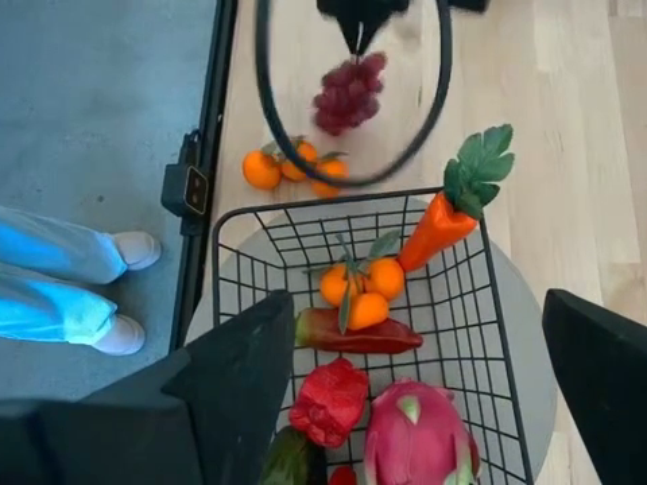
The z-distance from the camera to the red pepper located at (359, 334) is 16.6 inches.
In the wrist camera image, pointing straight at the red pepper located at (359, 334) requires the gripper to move down.
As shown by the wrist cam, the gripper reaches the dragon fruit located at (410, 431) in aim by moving down.
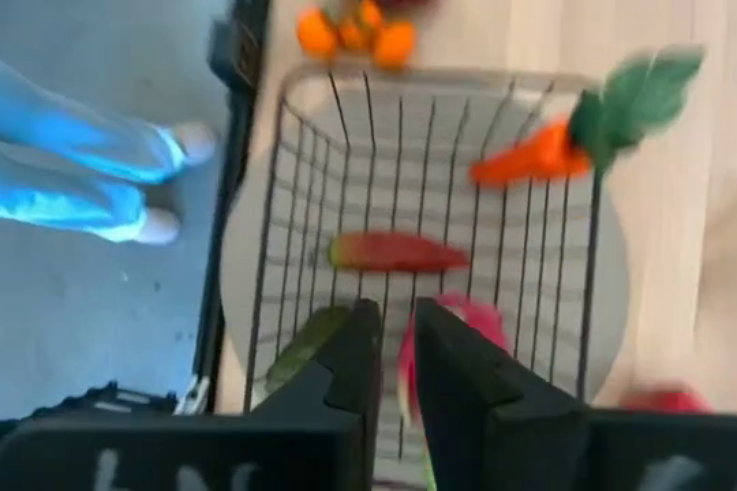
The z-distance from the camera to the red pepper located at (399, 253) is 15.5 inches.
